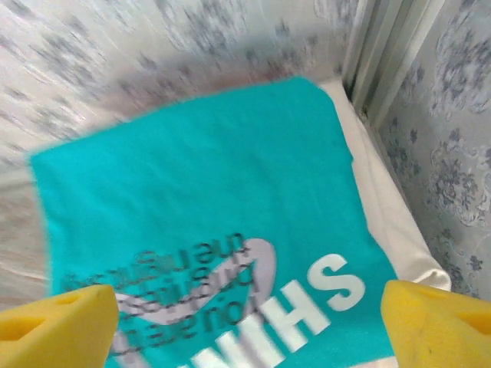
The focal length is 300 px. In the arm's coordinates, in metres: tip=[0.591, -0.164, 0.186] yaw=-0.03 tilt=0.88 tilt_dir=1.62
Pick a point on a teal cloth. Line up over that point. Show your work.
Teal cloth: at (249, 162)
Spot straight below the gripper: (266, 309)
Error right in the picture ≈ -0.006 m
Error up in the picture ≈ 0.096 m
Picture right, in the arm's axes = (cos(yaw), sin(yaw)) = (cos(-0.03), sin(-0.03)) = (1.000, -0.030)
Picture up, in the arm's axes = (-sin(yaw), cos(yaw)) = (0.030, 1.000)
Move = error right * picture right + error up * picture up = -0.006 * (1.000, -0.030) + 0.096 * (0.030, 1.000) = (-0.003, 0.096) m
Goal = tip + move = (0.591, -0.164) + (-0.003, 0.096) = (0.588, -0.068) m
Distance to move = sqrt((-0.003)^2 + 0.096^2) = 0.096 m
Lined up to begin with (within 0.02 m)? 0.096 >= 0.02, so no
